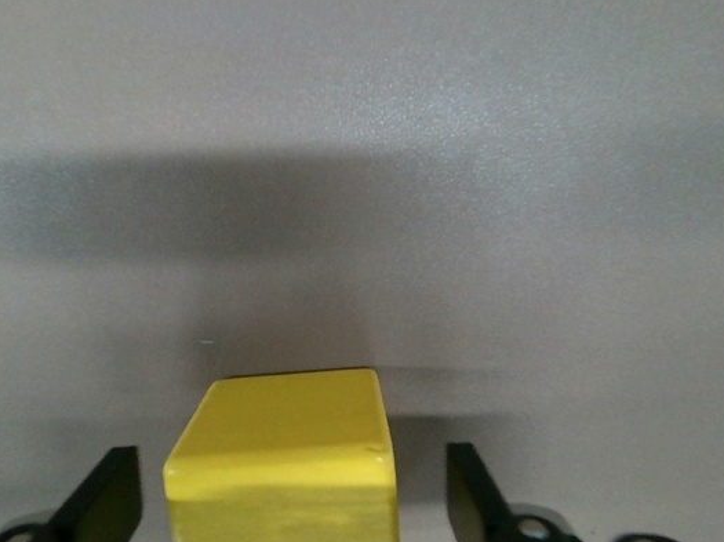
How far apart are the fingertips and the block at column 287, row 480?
approximately 0.050m
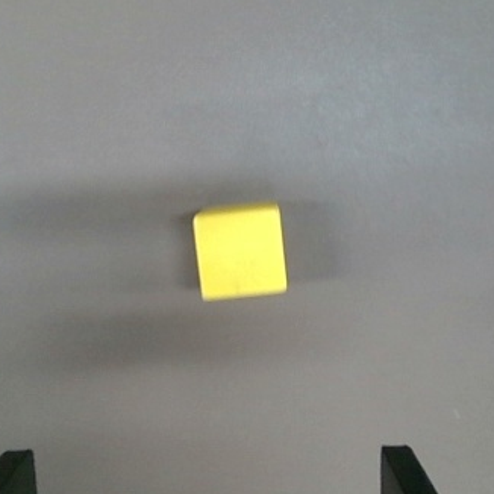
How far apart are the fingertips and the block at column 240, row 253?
approximately 0.182m
